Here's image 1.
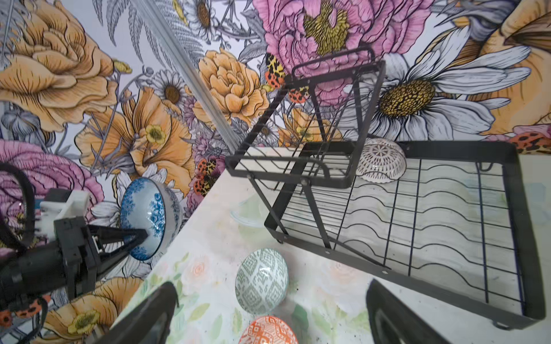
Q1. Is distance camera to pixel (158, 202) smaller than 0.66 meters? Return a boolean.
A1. true

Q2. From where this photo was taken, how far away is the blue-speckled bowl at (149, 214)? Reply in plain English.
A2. Maybe 0.325 meters.

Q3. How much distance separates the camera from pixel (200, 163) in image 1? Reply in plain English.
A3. Its depth is about 0.774 meters.

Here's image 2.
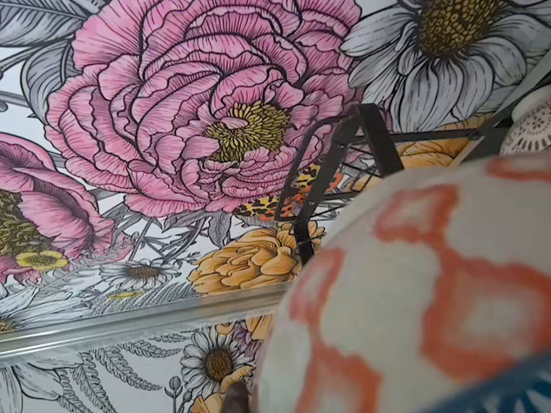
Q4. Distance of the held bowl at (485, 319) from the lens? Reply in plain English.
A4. Roughly 0.055 meters.

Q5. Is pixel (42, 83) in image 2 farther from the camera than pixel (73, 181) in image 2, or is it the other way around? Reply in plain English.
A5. Pixel (73, 181) in image 2 is deeper.

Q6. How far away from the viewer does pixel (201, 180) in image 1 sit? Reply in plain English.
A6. Approximately 0.785 meters.

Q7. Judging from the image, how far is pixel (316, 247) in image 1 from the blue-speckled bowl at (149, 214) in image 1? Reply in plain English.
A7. My estimate is 0.307 meters.

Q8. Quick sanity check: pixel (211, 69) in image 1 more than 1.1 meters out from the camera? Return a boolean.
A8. false

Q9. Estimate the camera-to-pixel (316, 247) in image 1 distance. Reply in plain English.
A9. Roughly 0.376 meters.

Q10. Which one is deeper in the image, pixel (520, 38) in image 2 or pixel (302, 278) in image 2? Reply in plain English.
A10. Pixel (520, 38) in image 2 is more distant.

